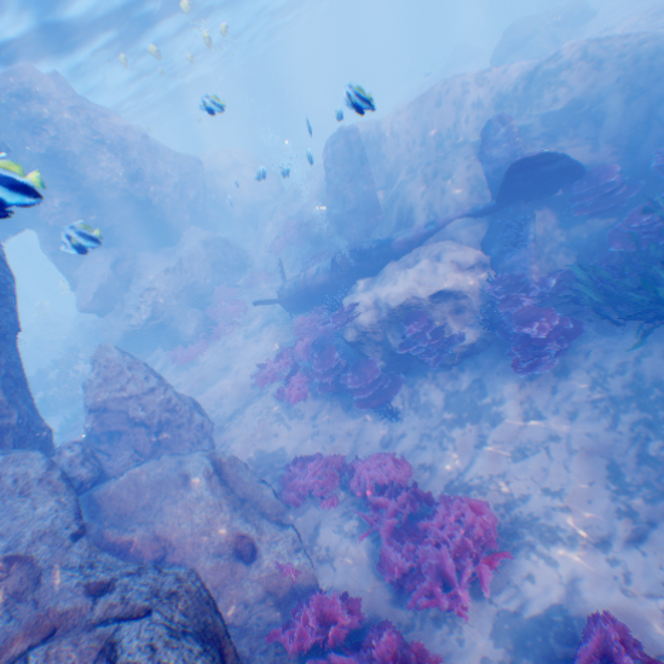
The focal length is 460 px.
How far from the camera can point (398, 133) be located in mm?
18336

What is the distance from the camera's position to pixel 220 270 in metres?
23.2

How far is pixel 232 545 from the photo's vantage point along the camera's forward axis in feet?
27.6

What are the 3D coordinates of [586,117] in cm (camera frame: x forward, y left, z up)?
(1199, -649, 552)

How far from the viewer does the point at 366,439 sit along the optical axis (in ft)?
38.1

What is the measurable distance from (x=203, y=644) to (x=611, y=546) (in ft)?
19.0

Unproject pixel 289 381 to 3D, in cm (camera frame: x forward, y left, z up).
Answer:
(1396, 133, -150)

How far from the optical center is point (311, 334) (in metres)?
15.6

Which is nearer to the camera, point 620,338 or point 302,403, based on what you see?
point 620,338

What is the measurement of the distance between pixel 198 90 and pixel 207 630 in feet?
187

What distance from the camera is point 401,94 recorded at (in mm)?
50407

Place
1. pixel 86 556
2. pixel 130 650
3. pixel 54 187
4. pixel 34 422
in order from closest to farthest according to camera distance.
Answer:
pixel 130 650 < pixel 86 556 < pixel 34 422 < pixel 54 187

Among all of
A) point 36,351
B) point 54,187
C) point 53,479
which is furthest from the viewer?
point 36,351

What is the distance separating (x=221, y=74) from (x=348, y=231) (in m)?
45.0

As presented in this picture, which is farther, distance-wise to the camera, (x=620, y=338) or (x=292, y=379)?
(x=292, y=379)

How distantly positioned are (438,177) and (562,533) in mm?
9461

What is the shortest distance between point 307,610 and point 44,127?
64.5 ft

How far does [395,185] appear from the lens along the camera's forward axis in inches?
676

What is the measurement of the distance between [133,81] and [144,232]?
14.5 m

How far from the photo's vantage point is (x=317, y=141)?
2085 inches

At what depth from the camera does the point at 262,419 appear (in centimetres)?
1346

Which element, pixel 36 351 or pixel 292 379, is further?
pixel 36 351

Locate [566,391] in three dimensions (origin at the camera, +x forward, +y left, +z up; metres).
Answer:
(9.32, -4.60, -1.16)
